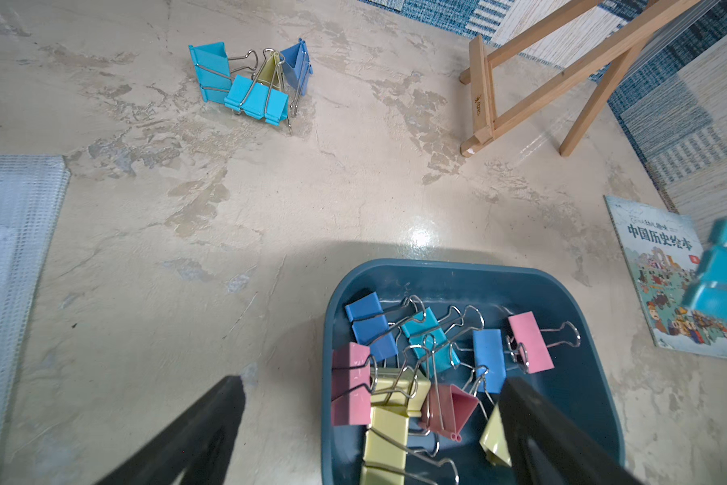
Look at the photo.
With col = 1 - int(2 * x / width), which index would the yellow clip at (494,437) get, column 1 or column 0?
=> column 0
With x counting up from the image's left edge, would assigning the blue binder clip at (297,68)'s x to the yellow clip at (494,437) by mistake give an x that is too small or too large?
=> too small
